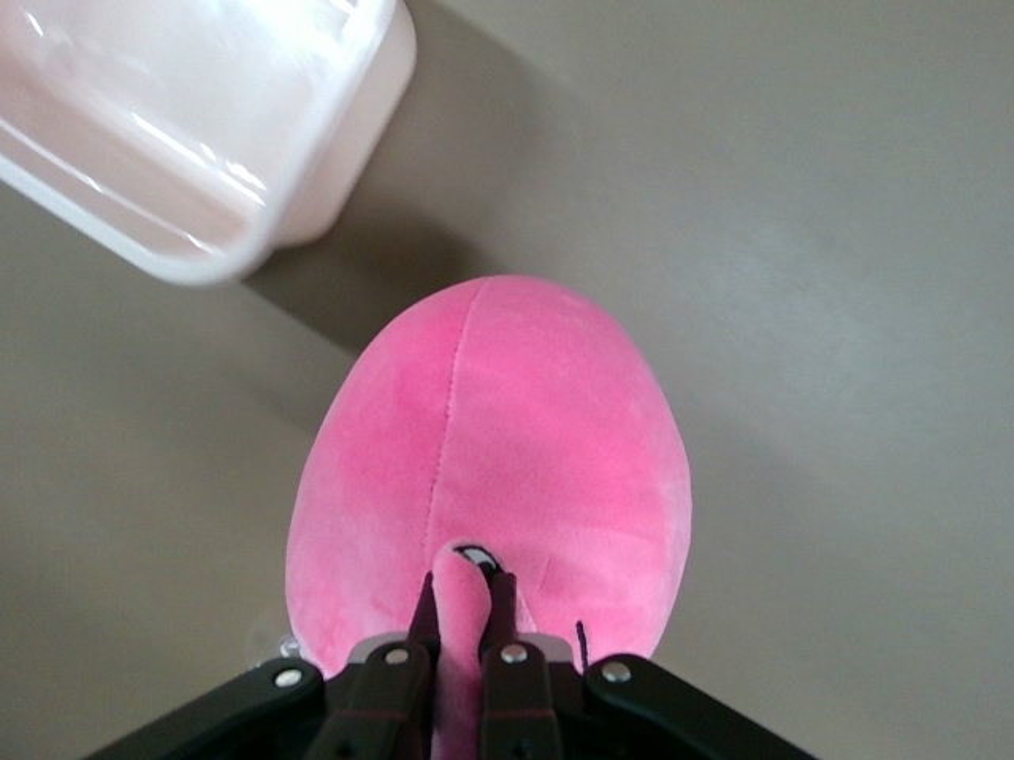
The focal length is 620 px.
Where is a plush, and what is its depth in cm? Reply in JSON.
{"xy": [501, 423], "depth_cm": 19.1}
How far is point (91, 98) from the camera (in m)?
0.472
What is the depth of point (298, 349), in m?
0.494
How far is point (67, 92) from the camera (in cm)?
47.3
